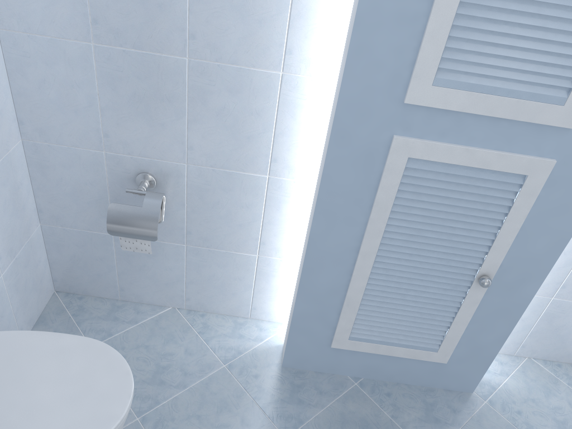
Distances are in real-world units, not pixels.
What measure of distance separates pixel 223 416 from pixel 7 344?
687mm

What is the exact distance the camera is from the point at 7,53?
1344 mm

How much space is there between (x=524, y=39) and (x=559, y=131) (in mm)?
254

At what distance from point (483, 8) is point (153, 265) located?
132 centimetres

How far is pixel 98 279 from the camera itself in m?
1.85

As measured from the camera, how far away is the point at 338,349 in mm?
1698

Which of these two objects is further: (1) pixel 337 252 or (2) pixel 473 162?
(1) pixel 337 252

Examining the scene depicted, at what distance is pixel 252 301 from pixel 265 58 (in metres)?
0.93

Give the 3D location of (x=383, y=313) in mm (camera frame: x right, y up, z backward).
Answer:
(309, -312, -1570)

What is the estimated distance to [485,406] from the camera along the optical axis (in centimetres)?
176

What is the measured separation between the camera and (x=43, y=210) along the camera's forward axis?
5.48 feet

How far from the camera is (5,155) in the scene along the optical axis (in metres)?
1.43

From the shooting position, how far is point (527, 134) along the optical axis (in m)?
1.17

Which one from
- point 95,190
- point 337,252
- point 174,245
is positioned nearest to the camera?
point 337,252

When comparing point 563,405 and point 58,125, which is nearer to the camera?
point 58,125

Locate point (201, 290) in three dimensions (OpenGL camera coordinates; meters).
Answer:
(-0.32, -0.28, -1.85)

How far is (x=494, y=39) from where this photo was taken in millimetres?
1040

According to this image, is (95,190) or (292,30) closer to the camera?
(292,30)

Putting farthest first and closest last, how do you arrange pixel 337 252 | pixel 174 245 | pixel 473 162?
pixel 174 245 > pixel 337 252 > pixel 473 162

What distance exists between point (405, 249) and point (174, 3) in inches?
35.3

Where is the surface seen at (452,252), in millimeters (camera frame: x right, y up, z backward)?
(467, -106, -1393)

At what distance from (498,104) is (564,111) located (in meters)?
0.15

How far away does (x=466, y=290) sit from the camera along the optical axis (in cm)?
148
